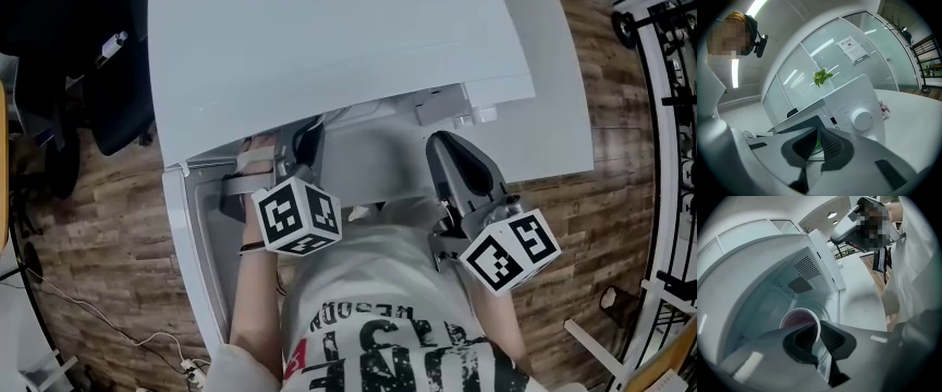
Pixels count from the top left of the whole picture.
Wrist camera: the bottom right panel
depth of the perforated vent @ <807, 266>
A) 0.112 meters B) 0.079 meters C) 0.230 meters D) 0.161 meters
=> D
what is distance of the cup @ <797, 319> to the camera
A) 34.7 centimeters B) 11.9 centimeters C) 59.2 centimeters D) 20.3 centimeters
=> B
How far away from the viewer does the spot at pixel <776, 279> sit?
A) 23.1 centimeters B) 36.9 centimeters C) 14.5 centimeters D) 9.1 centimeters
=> A
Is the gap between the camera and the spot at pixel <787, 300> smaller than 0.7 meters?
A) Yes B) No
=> A
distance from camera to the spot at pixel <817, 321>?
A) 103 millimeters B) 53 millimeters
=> A
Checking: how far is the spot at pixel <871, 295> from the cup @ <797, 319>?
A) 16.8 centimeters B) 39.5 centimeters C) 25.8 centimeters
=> C
